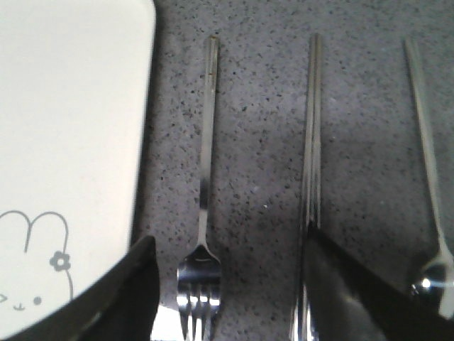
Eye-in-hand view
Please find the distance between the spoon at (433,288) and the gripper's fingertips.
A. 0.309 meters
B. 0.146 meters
B
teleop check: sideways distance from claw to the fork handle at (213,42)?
left by 0.011 meters
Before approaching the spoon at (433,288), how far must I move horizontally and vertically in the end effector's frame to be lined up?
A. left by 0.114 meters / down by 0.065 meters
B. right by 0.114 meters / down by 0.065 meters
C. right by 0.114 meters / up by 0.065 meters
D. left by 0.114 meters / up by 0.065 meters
B
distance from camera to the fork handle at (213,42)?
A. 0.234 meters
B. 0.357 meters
A
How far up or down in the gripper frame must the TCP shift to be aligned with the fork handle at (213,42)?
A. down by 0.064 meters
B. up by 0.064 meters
B
